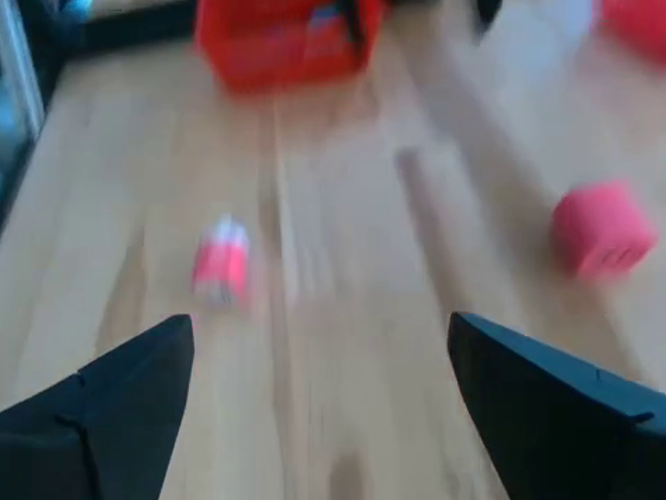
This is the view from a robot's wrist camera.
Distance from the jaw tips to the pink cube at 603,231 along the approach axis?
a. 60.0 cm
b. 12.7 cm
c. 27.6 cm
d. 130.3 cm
b
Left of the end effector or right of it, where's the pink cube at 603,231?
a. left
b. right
b
